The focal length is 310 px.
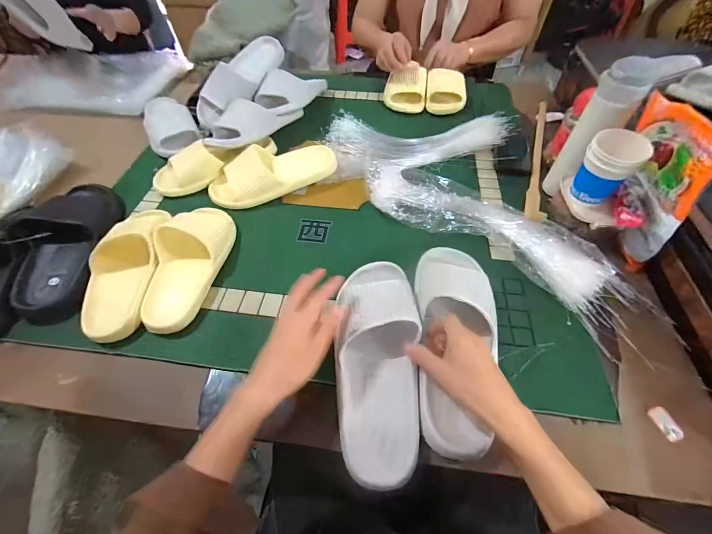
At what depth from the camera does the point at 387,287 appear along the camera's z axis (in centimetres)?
42.0

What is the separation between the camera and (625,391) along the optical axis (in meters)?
0.41

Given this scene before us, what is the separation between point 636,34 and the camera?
1.39 m

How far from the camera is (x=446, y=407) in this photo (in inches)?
14.68

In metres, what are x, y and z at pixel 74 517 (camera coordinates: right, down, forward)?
(-0.378, 0.337, 0.421)

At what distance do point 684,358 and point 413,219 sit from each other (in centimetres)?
42.3

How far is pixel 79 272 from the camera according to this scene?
1.649 feet

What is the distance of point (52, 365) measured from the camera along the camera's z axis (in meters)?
0.43

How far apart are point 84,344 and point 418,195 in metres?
0.57

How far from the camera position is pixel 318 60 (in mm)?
1603

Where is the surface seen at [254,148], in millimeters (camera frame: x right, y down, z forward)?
(-199, -233, 615)

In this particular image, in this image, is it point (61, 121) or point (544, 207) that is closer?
point (544, 207)

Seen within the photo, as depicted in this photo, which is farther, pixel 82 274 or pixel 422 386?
pixel 82 274

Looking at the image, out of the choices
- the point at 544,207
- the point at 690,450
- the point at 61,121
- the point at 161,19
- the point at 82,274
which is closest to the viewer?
the point at 690,450

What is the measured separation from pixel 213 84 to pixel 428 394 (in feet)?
2.60

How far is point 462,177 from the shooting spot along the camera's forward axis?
64.7cm

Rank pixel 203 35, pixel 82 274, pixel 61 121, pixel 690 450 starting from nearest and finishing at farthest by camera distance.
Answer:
pixel 690 450 → pixel 82 274 → pixel 61 121 → pixel 203 35

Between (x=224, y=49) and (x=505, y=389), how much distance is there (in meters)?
1.23

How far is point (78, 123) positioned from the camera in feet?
2.83

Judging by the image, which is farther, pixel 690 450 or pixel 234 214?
pixel 234 214

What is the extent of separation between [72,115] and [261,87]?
21.69 inches

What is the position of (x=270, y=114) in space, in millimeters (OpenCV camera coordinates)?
(-197, -350, 717)

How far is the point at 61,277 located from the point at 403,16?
41.81 inches
